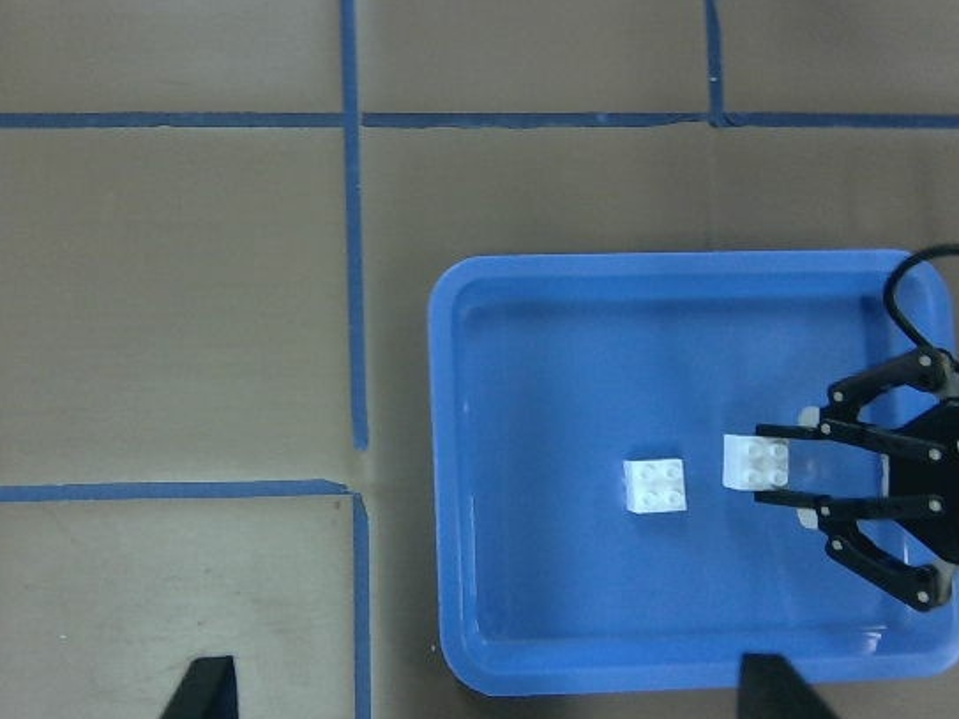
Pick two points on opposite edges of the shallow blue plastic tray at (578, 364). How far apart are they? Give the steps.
Real span ≈ 26.5 cm
Edge pixels: (693, 254), (709, 685)
Span in the image = sqrt((709 - 693)^2 + (685 - 254)^2) = 431 px
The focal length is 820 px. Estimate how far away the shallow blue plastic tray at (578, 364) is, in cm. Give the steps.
Distance from the camera = focal length * real span / span in the image = 820 * 26.5 / 431 = 50.4 cm
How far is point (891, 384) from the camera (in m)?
0.44
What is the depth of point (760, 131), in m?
0.55
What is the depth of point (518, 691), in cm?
49.2
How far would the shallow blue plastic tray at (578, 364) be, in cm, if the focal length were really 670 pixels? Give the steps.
Distance from the camera = focal length * real span / span in the image = 670 * 26.5 / 431 = 41.2 cm
